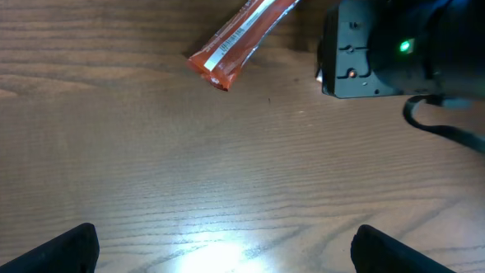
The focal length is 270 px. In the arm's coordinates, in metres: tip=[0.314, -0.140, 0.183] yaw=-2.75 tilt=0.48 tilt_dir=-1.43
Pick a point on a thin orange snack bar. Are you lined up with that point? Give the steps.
Thin orange snack bar: at (216, 62)
Going straight down, the gripper lands at: (198, 178)
Offset right in the image ≈ 0.015 m
Offset up in the image ≈ 0.115 m
Image right, in the arm's axes = (cos(yaw), sin(yaw)) = (cos(-2.75), sin(-2.75)) = (-0.924, -0.382)
Image up, in the arm's axes = (-sin(yaw), cos(yaw)) = (0.382, -0.924)
Move = offset right × image right + offset up × image up = 0.015 × (-0.924, -0.382) + 0.115 × (0.382, -0.924) = (0.030, -0.112) m
New position = tip + move = (0.314, -0.140) + (0.030, -0.112) = (0.344, -0.252) m
Distance to move = √(0.030² + (-0.112)²) = 0.116 m
Lined up (within 0.02 m)? 0.116 ≥ 0.02, so no
